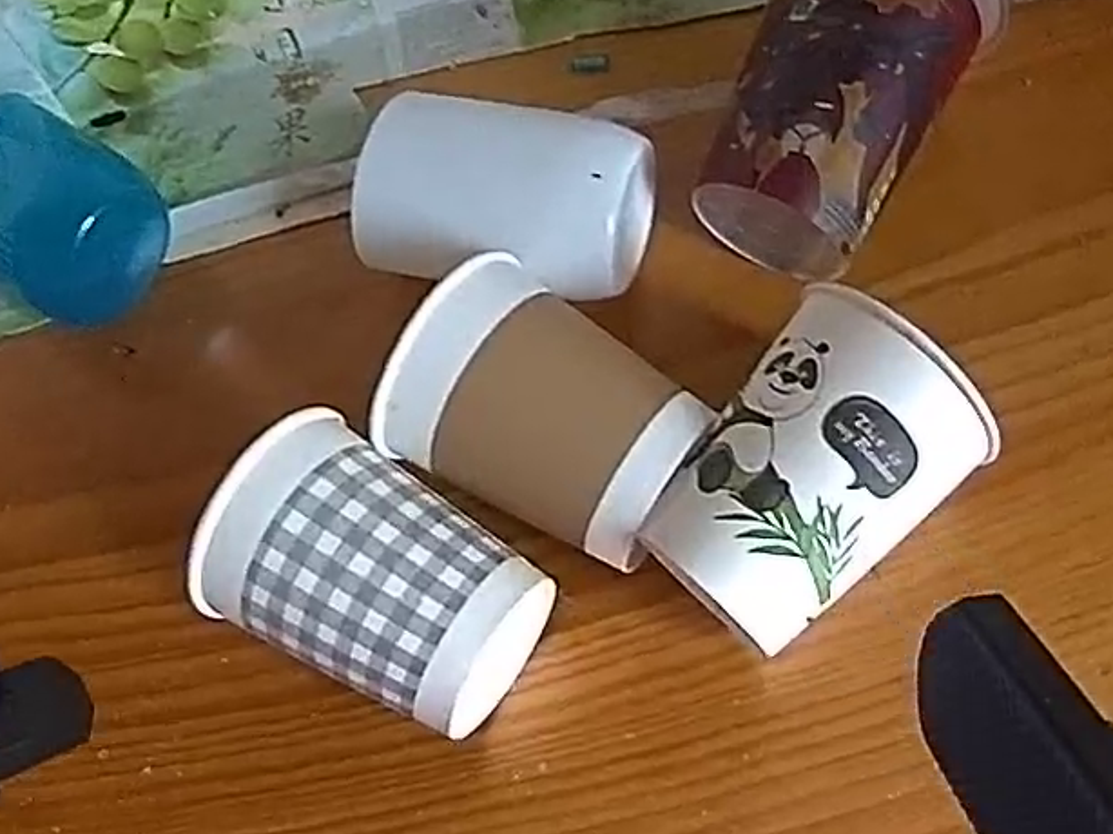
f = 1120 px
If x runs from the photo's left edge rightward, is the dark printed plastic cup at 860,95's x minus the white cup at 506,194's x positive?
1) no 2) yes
2)

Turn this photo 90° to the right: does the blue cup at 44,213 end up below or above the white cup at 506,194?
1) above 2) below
1)

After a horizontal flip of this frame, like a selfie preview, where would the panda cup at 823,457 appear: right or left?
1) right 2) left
2)

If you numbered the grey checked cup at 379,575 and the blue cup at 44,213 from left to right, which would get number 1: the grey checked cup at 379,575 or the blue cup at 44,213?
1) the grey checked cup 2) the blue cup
2)

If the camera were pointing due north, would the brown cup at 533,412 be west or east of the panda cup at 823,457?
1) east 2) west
2)

